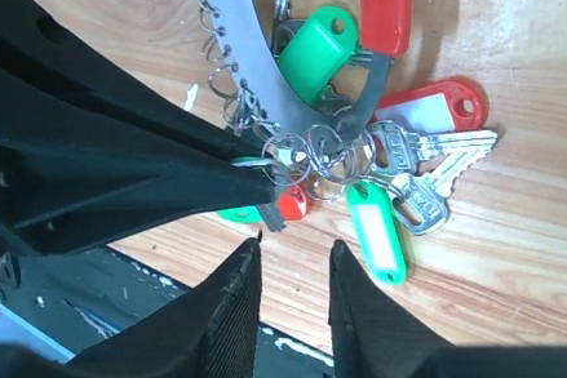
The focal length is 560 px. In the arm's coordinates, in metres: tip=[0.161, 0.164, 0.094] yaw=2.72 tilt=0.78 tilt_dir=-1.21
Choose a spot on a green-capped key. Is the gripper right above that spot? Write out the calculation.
Green-capped key: at (319, 49)
Spot straight below the gripper: (425, 170)
Error right in the picture ≈ -0.041 m
Error up in the picture ≈ 0.043 m
Picture right, in the arm's axes = (cos(yaw), sin(yaw)) = (cos(2.72), sin(2.72)) = (-0.912, 0.409)
Picture up, in the arm's axes = (-sin(yaw), cos(yaw)) = (-0.409, -0.912)
Move = error right × picture right + error up × picture up = -0.041 × (-0.912, 0.409) + 0.043 × (-0.409, -0.912) = (0.020, -0.056) m
Target = tip + move = (0.161, 0.164) + (0.020, -0.056) = (0.181, 0.108) m
Distance to move = √(0.020² + (-0.056)²) = 0.059 m
Lined up (within 0.02 m)? 0.059 ≥ 0.02, so no
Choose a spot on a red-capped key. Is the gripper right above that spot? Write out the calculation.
Red-capped key: at (437, 107)
Spot straight below the gripper: (425, 170)
Error right in the picture ≈ 0.004 m
Error up in the picture ≈ 0.025 m
Picture right, in the arm's axes = (cos(yaw), sin(yaw)) = (cos(2.72), sin(2.72)) = (-0.912, 0.409)
Picture up, in the arm's axes = (-sin(yaw), cos(yaw)) = (-0.409, -0.912)
Move = error right × picture right + error up × picture up = 0.004 × (-0.912, 0.409) + 0.025 × (-0.409, -0.912) = (-0.014, -0.021) m
Target = tip + move = (0.161, 0.164) + (-0.014, -0.021) = (0.147, 0.143) m
Distance to move = √((-0.014)² + (-0.021)²) = 0.025 m
Lined up (within 0.02 m)? 0.025 ≥ 0.02, so no
